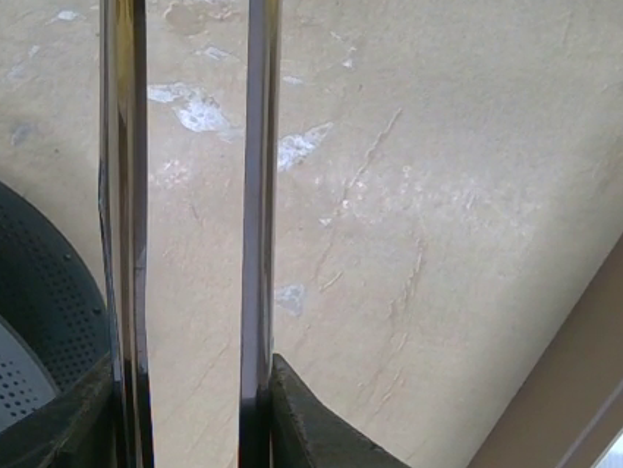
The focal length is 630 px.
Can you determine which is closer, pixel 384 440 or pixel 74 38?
pixel 74 38

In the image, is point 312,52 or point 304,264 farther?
point 304,264

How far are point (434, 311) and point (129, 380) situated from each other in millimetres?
189

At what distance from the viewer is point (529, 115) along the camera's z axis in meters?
0.25

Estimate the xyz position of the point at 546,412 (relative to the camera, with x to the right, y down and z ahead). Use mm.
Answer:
(101, 78, 288)

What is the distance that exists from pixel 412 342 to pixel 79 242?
0.518 feet

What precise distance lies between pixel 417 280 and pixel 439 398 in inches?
2.76

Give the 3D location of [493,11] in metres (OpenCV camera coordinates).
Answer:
(0.061, -0.076, 0.229)

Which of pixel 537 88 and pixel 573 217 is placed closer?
pixel 537 88

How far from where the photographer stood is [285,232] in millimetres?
269

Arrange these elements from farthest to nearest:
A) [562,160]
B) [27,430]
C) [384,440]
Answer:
[384,440] > [562,160] > [27,430]

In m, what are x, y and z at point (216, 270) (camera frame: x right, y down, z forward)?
(-0.043, 0.016, 0.278)

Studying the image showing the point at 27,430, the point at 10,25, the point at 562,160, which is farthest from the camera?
the point at 562,160

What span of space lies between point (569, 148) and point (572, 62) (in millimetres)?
33

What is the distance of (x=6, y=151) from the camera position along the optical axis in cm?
24.7

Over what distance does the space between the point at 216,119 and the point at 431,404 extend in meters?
0.18

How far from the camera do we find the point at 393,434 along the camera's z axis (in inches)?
12.88

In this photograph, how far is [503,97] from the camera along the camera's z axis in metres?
0.24

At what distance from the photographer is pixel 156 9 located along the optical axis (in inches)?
8.81

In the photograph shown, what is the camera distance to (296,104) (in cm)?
24.3

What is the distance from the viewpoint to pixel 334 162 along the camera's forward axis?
0.835ft

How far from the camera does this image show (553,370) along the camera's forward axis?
0.29 meters

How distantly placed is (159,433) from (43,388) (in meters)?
0.12
